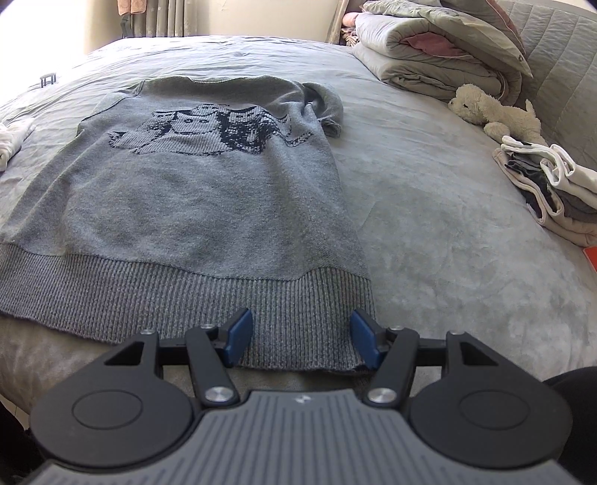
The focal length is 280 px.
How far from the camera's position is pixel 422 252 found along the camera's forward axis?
229mm

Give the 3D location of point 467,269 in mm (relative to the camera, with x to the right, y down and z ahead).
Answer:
(154, 21, 222)

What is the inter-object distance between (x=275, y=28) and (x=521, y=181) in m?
2.496

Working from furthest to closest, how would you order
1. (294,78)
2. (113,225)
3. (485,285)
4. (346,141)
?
(294,78) → (346,141) → (485,285) → (113,225)

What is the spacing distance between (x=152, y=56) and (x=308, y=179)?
99.7cm

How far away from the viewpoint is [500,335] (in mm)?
175

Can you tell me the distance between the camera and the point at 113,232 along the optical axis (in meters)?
0.185

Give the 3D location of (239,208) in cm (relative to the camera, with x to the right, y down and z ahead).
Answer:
(-5.2, -3.3, 23.2)

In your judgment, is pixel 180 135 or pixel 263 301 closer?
pixel 263 301

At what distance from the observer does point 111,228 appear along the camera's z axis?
0.614ft

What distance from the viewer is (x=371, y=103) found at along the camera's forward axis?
50.6 cm

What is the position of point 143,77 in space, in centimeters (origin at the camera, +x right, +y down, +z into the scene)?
(-39.7, -42.9, 51.8)

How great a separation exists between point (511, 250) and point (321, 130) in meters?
0.268

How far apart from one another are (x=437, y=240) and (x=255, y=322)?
18.5 cm

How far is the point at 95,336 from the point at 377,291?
19.4cm

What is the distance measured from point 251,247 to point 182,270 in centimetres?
5.3

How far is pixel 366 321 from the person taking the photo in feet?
0.372

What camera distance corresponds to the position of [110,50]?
3.076 feet

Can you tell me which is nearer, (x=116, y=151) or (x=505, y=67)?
(x=116, y=151)

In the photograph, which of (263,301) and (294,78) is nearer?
(263,301)

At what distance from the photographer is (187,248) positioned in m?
0.190

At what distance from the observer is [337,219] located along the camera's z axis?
206mm

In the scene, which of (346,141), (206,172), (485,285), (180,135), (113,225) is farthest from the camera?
(346,141)
